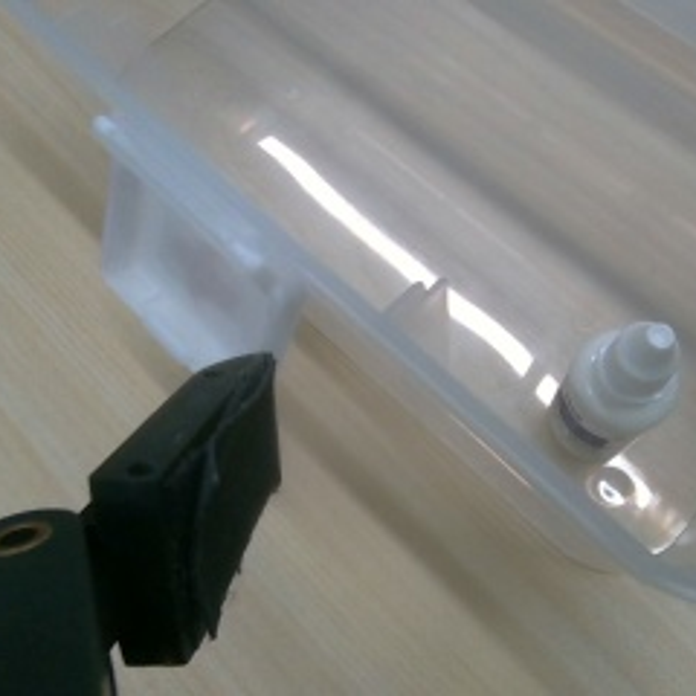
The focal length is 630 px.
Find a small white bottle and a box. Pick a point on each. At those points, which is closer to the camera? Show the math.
Small white bottle: at (616, 398), depth ≈ 16.5 cm
Box: at (477, 181), depth ≈ 25.9 cm
Comparison: 16.5 < 25.9
Closer to the camera: small white bottle
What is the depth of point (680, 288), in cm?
24.0
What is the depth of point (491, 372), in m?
0.232
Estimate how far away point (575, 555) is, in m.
0.211
